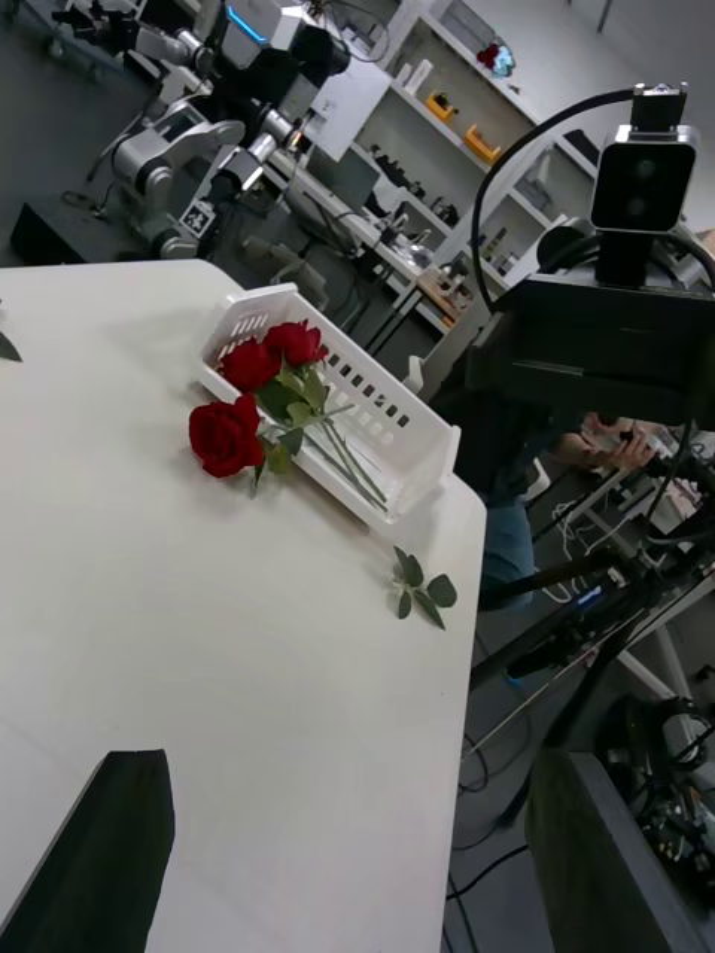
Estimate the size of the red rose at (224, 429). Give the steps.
Actual span ≈ 8.1 cm
Edge pixels: (218, 402), (236, 474)
Span in pixels = √((236 − 218)² + (474 − 402)²) = 74 px
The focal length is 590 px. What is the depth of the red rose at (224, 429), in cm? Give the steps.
Distance = focal length × actual span / span in pixels = 590 × 8.1 / 74 = 64.6 cm
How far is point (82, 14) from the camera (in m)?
1.689
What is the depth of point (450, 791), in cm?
54.0
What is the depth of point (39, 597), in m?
0.418
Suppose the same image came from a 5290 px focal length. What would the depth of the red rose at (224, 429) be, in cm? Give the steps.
Distance = focal length × actual span / span in pixels = 5290 × 8.1 / 74 = 579.0 cm
